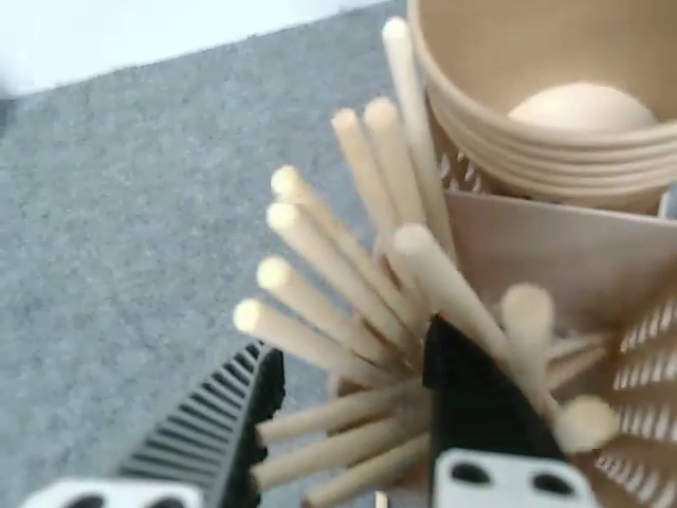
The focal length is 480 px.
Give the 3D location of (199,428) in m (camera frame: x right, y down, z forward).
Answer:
(-0.024, 0.033, 0.089)

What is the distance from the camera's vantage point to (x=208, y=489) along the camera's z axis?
0.249 feet

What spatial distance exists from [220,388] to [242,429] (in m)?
0.013

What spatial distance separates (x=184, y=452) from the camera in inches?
3.28

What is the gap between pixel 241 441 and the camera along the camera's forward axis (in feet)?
0.286

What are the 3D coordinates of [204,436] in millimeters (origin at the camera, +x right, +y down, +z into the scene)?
(-22, 34, 87)

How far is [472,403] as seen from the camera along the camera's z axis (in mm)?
92

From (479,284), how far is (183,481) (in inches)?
6.79

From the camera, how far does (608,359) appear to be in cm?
20.8

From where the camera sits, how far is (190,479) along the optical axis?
0.255ft

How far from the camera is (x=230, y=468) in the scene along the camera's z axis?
3.14 inches

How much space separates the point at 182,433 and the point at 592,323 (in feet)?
0.634

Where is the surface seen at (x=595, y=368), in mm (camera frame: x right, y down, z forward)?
(115, 52, 208)

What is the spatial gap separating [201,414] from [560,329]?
0.179 metres

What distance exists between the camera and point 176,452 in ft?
0.274

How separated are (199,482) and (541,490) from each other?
0.174 ft

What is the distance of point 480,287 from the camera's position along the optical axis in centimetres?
22.1
